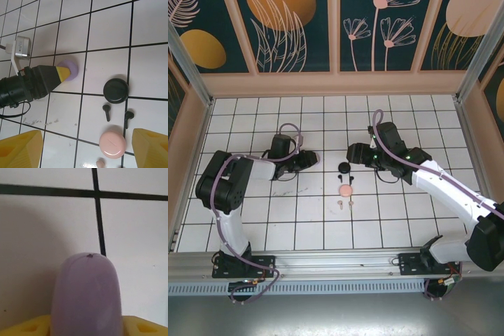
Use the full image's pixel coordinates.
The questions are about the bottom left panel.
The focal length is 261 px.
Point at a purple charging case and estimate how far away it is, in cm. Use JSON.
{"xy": [85, 297], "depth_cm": 7.1}
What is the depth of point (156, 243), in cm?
16.2
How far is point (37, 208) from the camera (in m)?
0.103
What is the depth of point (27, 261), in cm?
9.8
